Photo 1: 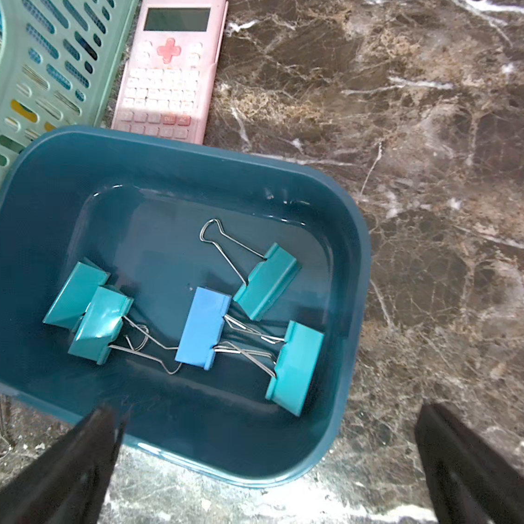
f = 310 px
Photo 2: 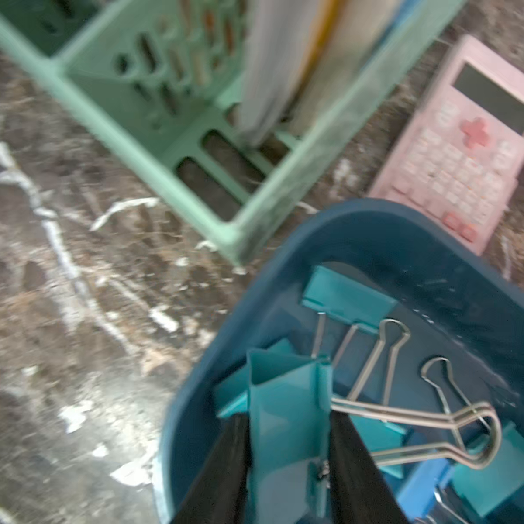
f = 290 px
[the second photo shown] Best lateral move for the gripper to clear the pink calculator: left.
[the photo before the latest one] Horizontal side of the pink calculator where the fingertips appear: right
